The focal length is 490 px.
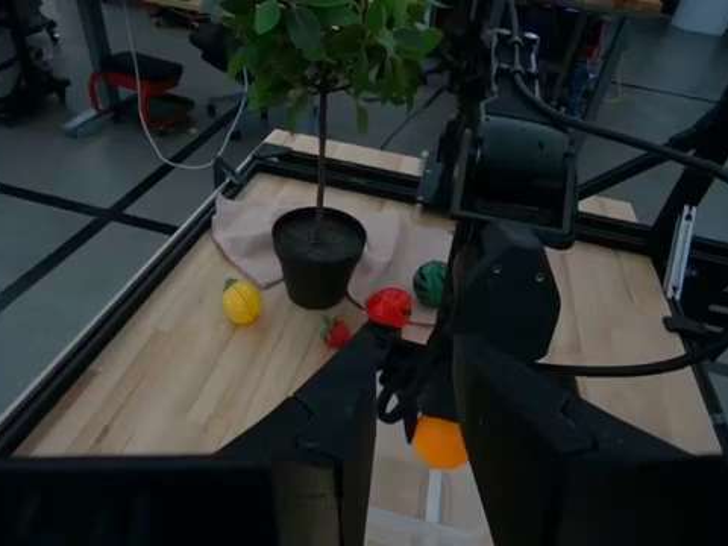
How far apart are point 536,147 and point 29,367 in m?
1.692

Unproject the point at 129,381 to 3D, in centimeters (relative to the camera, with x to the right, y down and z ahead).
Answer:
(-25.8, 12.0, 54.2)

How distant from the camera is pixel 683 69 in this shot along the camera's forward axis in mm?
4745

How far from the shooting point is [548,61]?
3397 mm

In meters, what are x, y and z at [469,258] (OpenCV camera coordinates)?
(0.064, -0.009, 0.297)

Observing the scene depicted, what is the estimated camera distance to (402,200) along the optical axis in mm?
893

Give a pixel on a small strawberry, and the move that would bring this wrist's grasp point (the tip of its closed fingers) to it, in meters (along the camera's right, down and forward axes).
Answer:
(335, 332), offset (-0.046, 0.054, 0.496)

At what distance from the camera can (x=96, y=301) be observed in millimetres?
1749

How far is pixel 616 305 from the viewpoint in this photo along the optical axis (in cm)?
73.8

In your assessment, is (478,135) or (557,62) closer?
(478,135)

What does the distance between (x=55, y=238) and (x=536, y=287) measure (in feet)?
7.174

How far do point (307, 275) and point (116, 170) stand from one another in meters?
2.216

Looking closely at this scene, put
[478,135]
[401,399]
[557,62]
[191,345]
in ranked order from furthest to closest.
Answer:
1. [557,62]
2. [191,345]
3. [401,399]
4. [478,135]

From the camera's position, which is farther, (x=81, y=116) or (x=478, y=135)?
(x=81, y=116)

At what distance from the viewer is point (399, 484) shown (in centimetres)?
48.6

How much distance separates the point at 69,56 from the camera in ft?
10.815

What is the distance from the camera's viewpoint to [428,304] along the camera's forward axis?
669 millimetres

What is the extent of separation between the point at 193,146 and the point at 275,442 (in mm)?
2871
